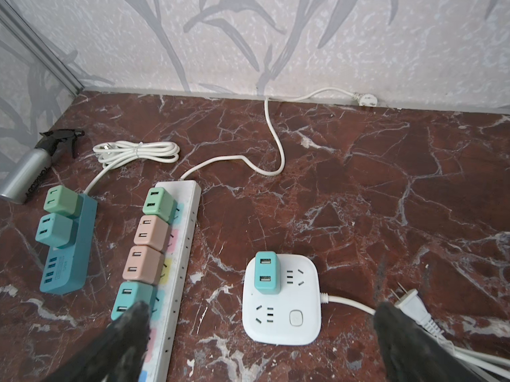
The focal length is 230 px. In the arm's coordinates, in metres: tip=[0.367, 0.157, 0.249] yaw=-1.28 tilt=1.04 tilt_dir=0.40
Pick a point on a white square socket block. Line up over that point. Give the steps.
White square socket block: at (279, 331)
Spot straight below the gripper: (289, 327)
Offset right in the image ≈ -0.013 m
Offset up in the image ≈ -0.004 m
Image right, in the arm's axes = (cos(yaw), sin(yaw)) = (cos(-1.28), sin(-1.28)) = (0.287, -0.958)
Image up, in the arm's axes = (-sin(yaw), cos(yaw)) = (0.958, 0.287)
Move = offset right × image right + offset up × image up = -0.013 × (0.287, -0.958) + (-0.004) × (0.958, 0.287) = (-0.008, 0.011) m
New position = tip + move = (0.367, 0.157) + (-0.008, 0.011) = (0.359, 0.168) m
Length of the move = √((-0.008)² + 0.011²) = 0.014 m
Already lined up (within 0.02 m)? 0.014 < 0.02, so yes
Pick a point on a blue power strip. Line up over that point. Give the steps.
Blue power strip: at (82, 245)
Spot straight below the gripper: (289, 327)
Offset right in the image ≈ -0.347 m
Offset up in the image ≈ 0.118 m
Image right, in the arm's axes = (cos(yaw), sin(yaw)) = (cos(-1.28), sin(-1.28)) = (0.287, -0.958)
Image up, in the arm's axes = (-sin(yaw), cos(yaw)) = (0.958, 0.287)
Move = offset right × image right + offset up × image up = -0.347 × (0.287, -0.958) + 0.118 × (0.958, 0.287) = (0.013, 0.366) m
New position = tip + move = (0.367, 0.157) + (0.013, 0.366) = (0.380, 0.523) m
Length of the move = √(0.013² + 0.366²) = 0.366 m
Already lined up (within 0.02 m)? 0.366 ≥ 0.02, so no
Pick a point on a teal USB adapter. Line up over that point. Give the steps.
Teal USB adapter: at (267, 272)
Spot straight below the gripper: (289, 327)
Offset right in the image ≈ -0.019 m
Offset up in the image ≈ 0.051 m
Image right, in the arm's axes = (cos(yaw), sin(yaw)) = (cos(-1.28), sin(-1.28)) = (0.287, -0.958)
Image up, in the arm's axes = (-sin(yaw), cos(yaw)) = (0.958, 0.287)
Move = offset right × image right + offset up × image up = -0.019 × (0.287, -0.958) + 0.051 × (0.958, 0.287) = (0.043, 0.033) m
New position = tip + move = (0.367, 0.157) + (0.043, 0.033) = (0.410, 0.190) m
Length of the move = √(0.043² + 0.033²) = 0.054 m
Already lined up (within 0.02 m)? 0.054 ≥ 0.02, so no
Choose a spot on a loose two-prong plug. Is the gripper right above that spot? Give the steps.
Loose two-prong plug: at (409, 302)
Spot straight below the gripper: (289, 327)
Offset right in the image ≈ 0.147 m
Offset up in the image ≈ 0.023 m
Image right, in the arm's axes = (cos(yaw), sin(yaw)) = (cos(-1.28), sin(-1.28)) = (0.287, -0.958)
Image up, in the arm's axes = (-sin(yaw), cos(yaw)) = (0.958, 0.287)
Move = offset right × image right + offset up × image up = 0.147 × (0.287, -0.958) + 0.023 × (0.958, 0.287) = (0.064, -0.134) m
New position = tip + move = (0.367, 0.157) + (0.064, -0.134) = (0.431, 0.023) m
Length of the move = √(0.064² + (-0.134)²) = 0.148 m
Lined up (within 0.02 m)? 0.148 ≥ 0.02, so no
